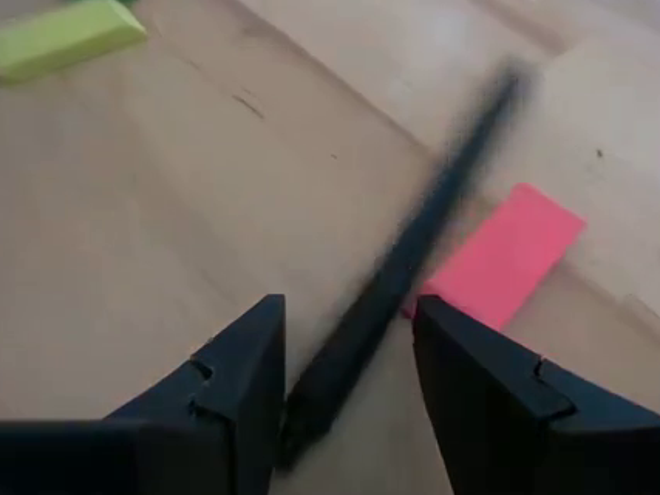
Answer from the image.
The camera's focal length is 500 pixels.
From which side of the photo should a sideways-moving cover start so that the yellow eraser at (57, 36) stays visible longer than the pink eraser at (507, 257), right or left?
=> Right.
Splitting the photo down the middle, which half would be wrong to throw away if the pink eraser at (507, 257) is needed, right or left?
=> Right.
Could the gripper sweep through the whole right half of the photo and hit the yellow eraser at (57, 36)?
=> No.
